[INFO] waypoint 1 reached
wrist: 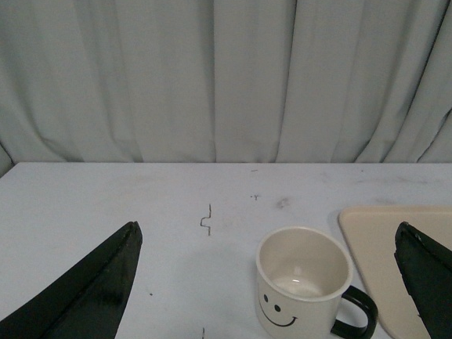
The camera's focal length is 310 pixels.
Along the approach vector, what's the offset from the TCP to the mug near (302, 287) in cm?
~17.6 centimetres

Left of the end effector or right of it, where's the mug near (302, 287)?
right

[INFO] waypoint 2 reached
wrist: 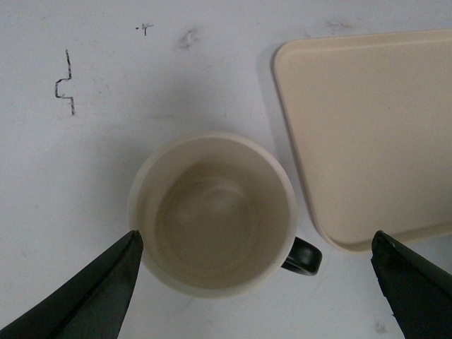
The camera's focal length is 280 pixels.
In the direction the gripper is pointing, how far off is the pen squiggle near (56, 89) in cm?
~18.3 centimetres

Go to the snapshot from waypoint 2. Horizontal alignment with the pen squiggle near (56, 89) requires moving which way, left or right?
left

